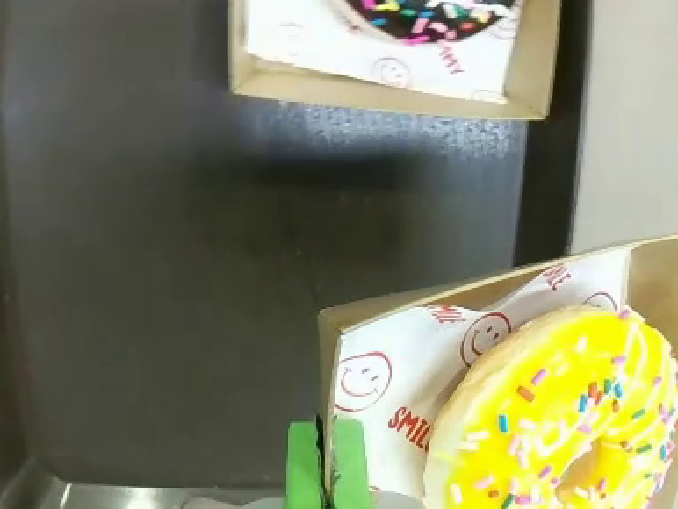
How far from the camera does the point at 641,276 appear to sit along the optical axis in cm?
18.7

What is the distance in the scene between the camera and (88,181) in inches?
10.85

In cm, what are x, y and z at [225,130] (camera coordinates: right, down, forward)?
(-5.1, -5.5, 27.9)

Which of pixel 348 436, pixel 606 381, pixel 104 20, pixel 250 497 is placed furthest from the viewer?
pixel 250 497

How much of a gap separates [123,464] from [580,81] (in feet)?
0.979

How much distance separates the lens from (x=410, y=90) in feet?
0.892

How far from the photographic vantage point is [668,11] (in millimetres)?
298

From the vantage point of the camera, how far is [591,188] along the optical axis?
1.042ft

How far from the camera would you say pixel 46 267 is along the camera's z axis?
0.927 feet

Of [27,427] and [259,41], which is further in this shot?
[27,427]

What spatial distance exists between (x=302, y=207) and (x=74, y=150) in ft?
0.358

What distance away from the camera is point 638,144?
1.033 ft

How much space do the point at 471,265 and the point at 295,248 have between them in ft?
0.289

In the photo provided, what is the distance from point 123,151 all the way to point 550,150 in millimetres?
198

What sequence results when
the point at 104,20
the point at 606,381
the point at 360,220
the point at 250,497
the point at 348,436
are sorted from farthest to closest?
the point at 250,497 > the point at 360,220 > the point at 104,20 > the point at 606,381 > the point at 348,436

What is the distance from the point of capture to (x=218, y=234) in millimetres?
291

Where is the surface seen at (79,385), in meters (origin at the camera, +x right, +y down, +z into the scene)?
(-0.131, 0.066, 0.300)

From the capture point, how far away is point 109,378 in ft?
0.990

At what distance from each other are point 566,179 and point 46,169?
0.241 metres

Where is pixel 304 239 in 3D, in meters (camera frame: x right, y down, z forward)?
(-0.016, -0.007, 0.298)

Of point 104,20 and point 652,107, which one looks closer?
point 104,20

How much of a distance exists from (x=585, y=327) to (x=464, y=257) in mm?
156

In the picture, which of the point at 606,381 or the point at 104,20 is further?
the point at 104,20
